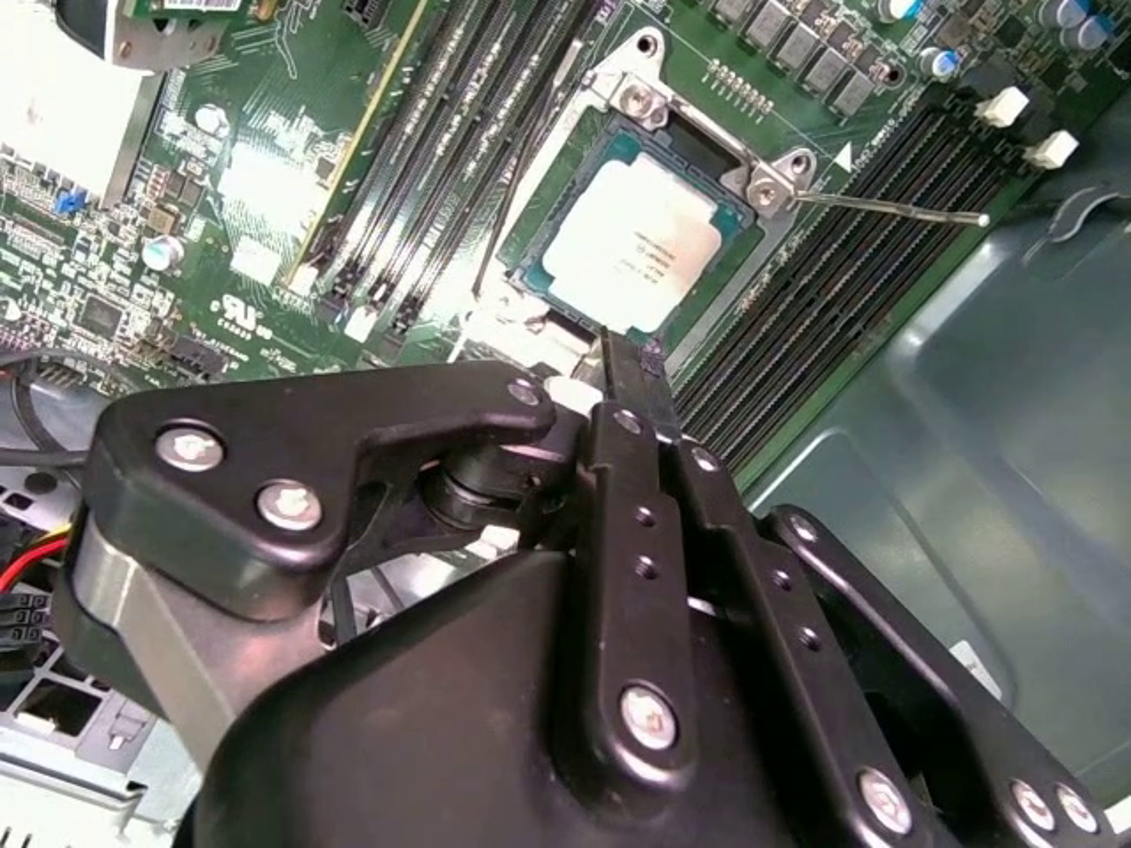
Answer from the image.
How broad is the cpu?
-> 2 in.
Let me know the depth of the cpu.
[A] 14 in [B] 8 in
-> B
